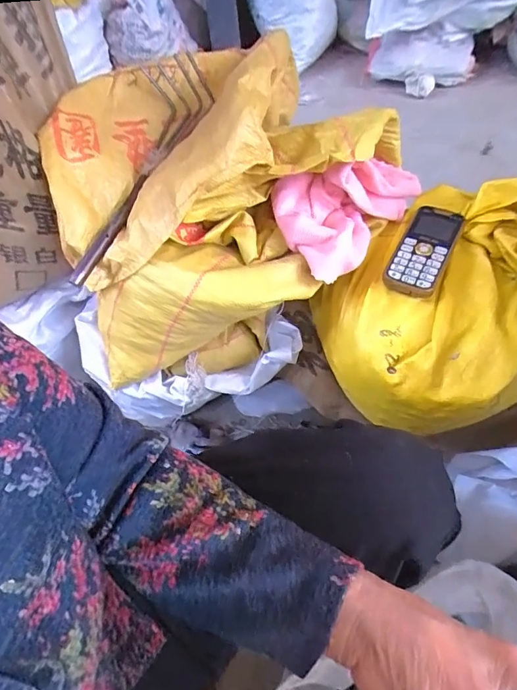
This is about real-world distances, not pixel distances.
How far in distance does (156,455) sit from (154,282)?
0.22 meters

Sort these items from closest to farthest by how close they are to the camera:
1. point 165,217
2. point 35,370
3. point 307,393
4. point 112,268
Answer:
point 35,370
point 165,217
point 112,268
point 307,393

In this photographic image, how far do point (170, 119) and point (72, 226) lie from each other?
0.20 meters

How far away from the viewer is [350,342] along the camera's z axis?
47.8 centimetres

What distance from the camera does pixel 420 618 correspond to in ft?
0.73

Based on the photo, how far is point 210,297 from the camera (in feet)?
1.51

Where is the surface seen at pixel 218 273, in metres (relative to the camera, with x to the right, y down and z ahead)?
(-0.045, -0.081, 0.469)

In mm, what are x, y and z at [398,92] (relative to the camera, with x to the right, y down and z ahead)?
(537, -965, 1581)

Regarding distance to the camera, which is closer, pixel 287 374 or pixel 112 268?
pixel 112 268

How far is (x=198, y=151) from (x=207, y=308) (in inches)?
6.44

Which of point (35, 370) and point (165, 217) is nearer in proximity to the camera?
point (35, 370)

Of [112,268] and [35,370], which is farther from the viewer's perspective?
[112,268]

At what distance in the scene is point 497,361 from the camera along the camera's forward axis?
44.3 cm

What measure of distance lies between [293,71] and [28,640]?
0.67 m

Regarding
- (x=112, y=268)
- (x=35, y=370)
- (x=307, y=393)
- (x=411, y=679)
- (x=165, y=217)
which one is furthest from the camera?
(x=307, y=393)

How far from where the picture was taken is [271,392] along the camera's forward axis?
78.9 cm

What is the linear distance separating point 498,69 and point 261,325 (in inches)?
77.88

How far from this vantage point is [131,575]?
1.025ft

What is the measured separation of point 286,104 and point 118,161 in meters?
0.31

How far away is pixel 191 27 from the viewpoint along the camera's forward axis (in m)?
1.36

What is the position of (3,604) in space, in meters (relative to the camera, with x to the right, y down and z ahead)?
(-0.124, 0.125, 0.200)

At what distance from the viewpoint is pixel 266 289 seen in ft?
1.51

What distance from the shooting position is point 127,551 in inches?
11.52
